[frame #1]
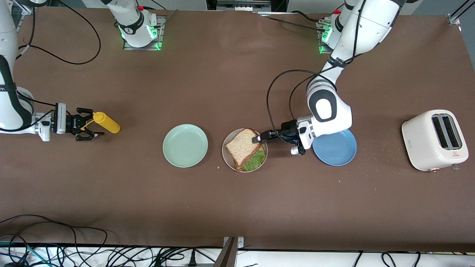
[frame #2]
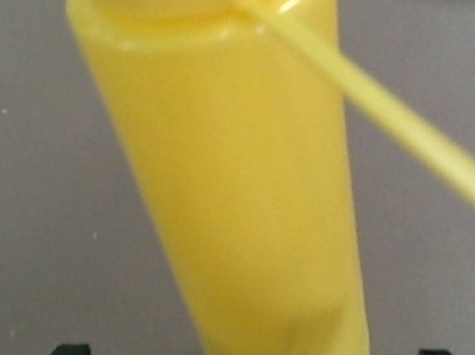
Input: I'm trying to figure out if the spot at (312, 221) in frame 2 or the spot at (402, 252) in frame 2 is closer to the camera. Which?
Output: spot at (312, 221) in frame 2
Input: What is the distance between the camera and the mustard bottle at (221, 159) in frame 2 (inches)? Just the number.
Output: 4.7
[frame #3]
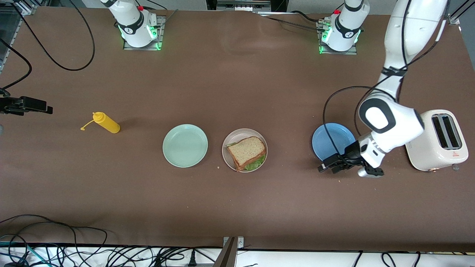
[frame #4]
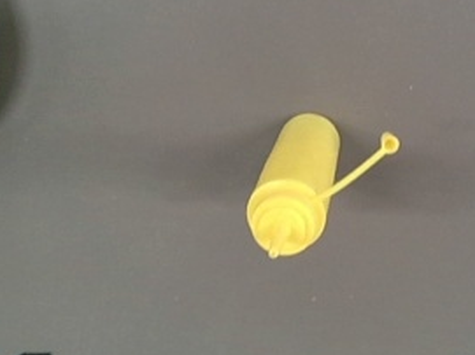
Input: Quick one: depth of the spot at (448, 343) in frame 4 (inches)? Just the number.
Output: 22.7
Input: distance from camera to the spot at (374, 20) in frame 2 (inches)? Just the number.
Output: 12.9
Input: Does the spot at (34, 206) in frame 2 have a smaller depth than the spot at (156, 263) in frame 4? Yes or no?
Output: Yes
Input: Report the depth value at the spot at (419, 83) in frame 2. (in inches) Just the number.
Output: 11.4
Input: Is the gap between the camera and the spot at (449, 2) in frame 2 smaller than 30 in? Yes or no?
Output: Yes
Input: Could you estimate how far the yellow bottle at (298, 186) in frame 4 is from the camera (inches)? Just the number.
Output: 15.7
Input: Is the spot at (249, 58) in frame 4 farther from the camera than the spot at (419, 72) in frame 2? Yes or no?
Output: Yes
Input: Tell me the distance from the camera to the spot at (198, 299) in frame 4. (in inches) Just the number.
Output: 24.0
